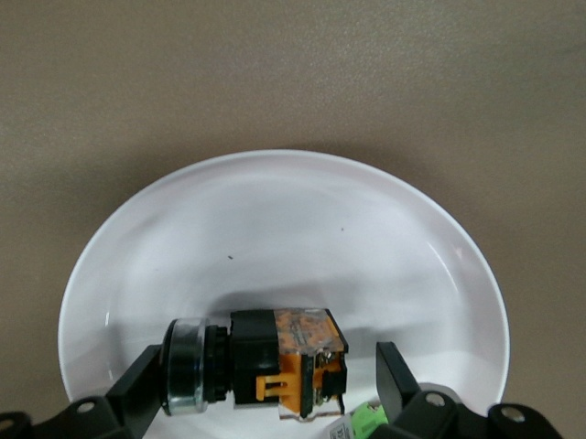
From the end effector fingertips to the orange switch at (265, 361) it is 0.039m.
